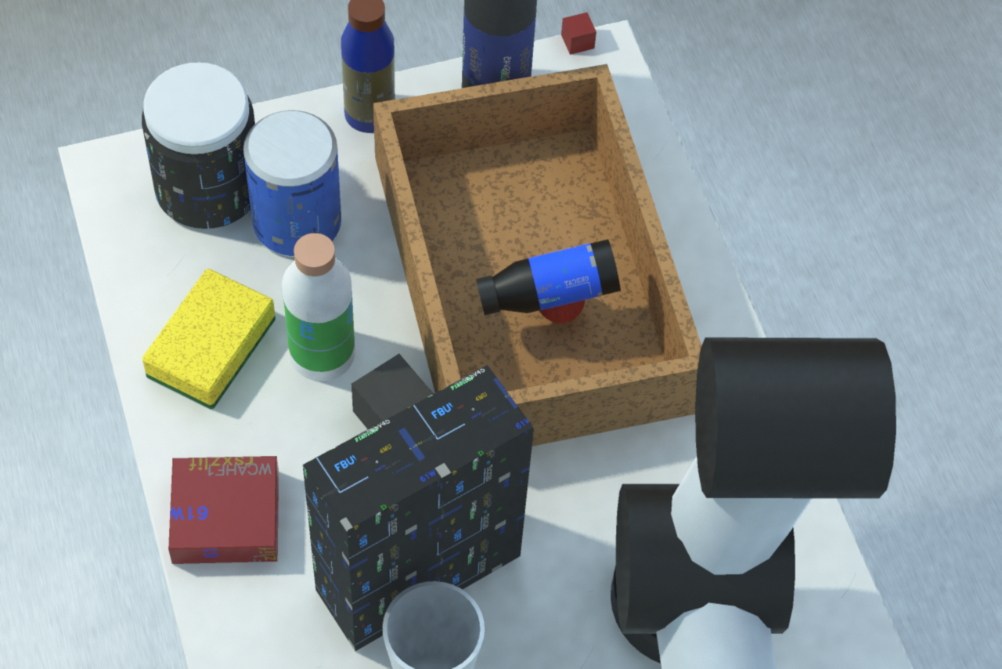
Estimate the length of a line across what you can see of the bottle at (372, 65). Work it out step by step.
Actual size ≈ 4.3 cm
Opposite edges: (342, 66), (393, 65)
Size in the image = sqrt((393 - 342)^2 + (66 - 65)^2) = 51 px
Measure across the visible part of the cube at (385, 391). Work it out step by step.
Actual size ≈ 5.9 cm
Opposite edges: (354, 412), (416, 373)
Size in the image = sqrt((416 - 354)^2 + (412 - 373)^2) = 73 px
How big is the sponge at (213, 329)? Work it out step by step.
Actual size ≈ 10.2 cm
Opposite edges: (172, 390), (244, 286)
Size in the image = sqrt((244 - 172)^2 + (390 - 286)^2) = 126 px
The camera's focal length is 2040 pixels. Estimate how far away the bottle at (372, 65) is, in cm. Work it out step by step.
Distance = focal length * actual size / size in the image = 2040 * 4.3 / 51 = 172.0 cm
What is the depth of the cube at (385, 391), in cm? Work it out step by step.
Distance = focal length * actual size / size in the image = 2040 * 5.9 / 73 = 164.9 cm
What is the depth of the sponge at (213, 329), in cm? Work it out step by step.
Distance = focal length * actual size / size in the image = 2040 * 10.2 / 126 = 165.1 cm
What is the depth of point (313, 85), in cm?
275.9
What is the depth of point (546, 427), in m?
1.581
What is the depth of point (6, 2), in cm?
281.4
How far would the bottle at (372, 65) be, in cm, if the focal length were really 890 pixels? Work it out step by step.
Distance = focal length * actual size / size in the image = 890 * 4.3 / 51 = 75.0 cm
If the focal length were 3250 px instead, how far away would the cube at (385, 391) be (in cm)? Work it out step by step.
Distance = focal length * actual size / size in the image = 3250 * 5.9 / 73 = 262.7 cm
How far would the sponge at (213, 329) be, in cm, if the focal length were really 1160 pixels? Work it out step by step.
Distance = focal length * actual size / size in the image = 1160 * 10.2 / 126 = 93.9 cm
